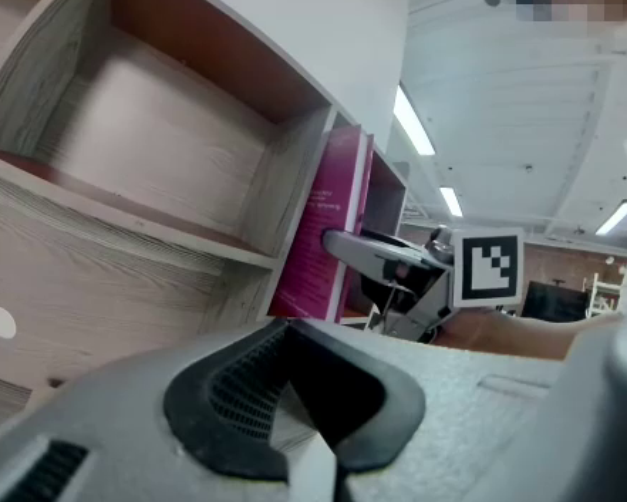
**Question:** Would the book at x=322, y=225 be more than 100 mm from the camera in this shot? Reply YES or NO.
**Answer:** YES

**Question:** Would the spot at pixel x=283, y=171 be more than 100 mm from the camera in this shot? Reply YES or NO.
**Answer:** YES

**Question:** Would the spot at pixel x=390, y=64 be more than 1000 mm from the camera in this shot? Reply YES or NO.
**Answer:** NO

